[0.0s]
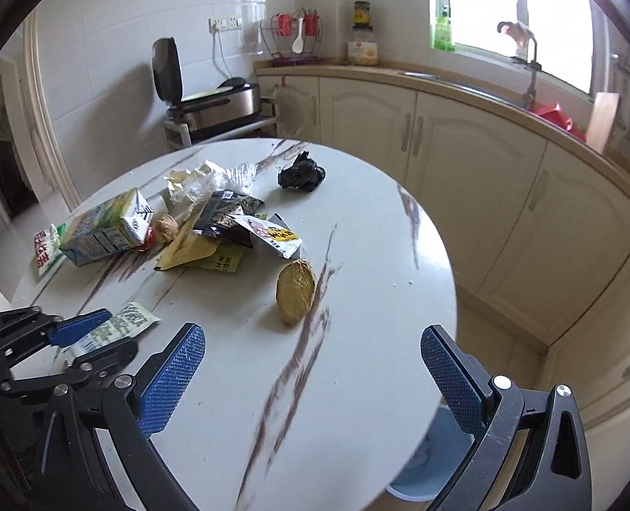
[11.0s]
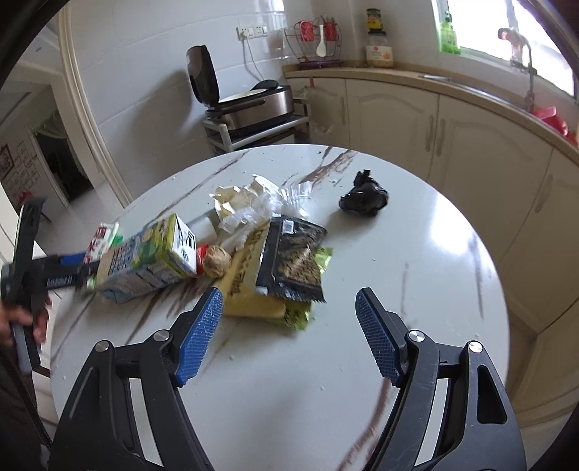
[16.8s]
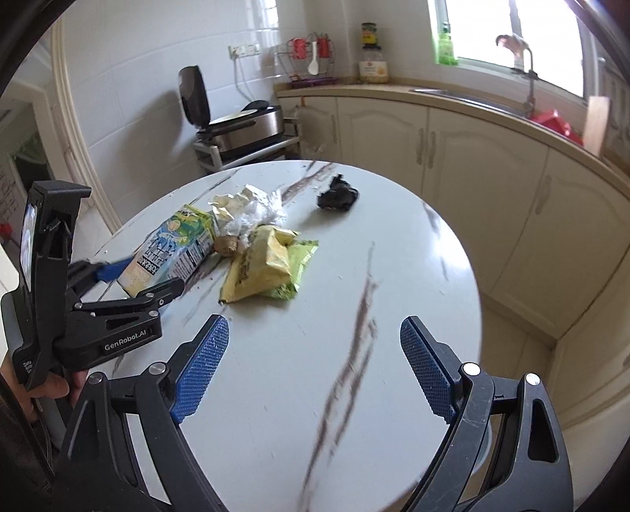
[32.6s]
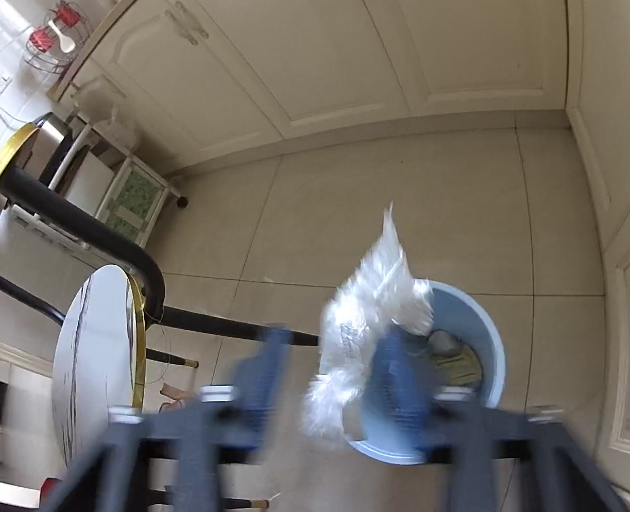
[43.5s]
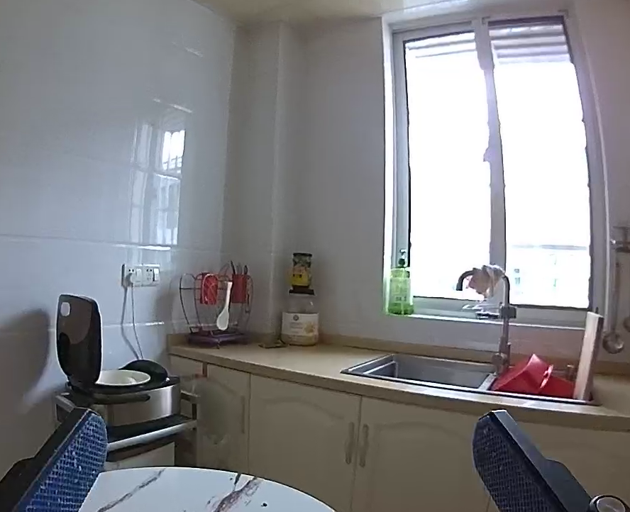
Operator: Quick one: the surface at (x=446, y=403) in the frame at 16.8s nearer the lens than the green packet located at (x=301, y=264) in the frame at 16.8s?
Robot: Yes
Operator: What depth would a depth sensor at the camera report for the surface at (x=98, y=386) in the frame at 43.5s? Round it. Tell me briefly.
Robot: Looks like 46 inches.
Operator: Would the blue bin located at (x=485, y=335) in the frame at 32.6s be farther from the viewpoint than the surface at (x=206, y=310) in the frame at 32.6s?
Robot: No
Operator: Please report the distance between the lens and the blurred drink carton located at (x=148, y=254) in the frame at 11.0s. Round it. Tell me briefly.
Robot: Estimated at 6 inches.
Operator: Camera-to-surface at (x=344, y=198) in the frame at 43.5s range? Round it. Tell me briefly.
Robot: Roughly 77 inches from the viewpoint.
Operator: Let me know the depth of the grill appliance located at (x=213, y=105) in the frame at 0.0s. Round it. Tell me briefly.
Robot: 30 inches from the camera.
